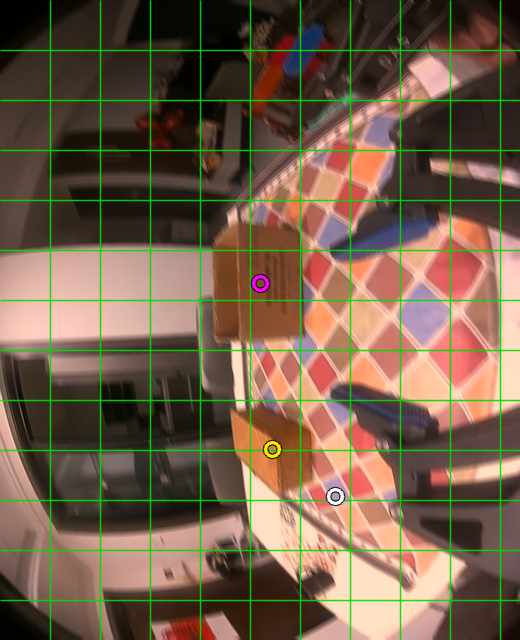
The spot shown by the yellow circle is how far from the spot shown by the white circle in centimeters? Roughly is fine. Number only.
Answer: 18
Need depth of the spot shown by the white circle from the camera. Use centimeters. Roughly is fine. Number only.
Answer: 43
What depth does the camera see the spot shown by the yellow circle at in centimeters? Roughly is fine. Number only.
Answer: 47
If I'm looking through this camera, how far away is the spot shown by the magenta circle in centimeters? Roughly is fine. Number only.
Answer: 46
